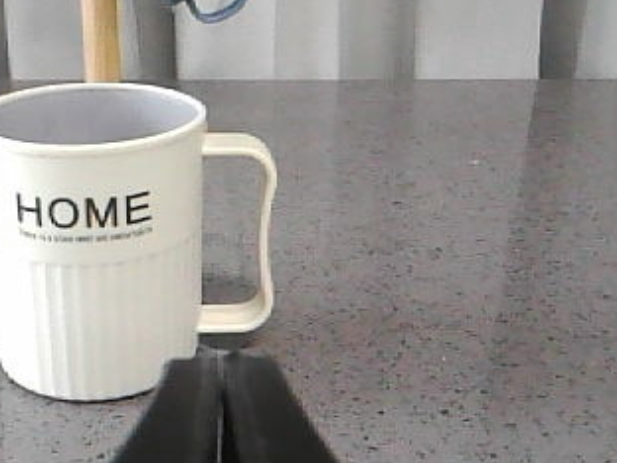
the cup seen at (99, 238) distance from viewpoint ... 0.313 m.
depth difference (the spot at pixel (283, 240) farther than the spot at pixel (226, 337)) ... 0.093 m.
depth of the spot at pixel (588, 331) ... 0.406 m.
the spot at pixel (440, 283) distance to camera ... 0.440 m.
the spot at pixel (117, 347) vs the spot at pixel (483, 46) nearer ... The spot at pixel (117, 347).
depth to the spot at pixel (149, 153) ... 0.310 m.
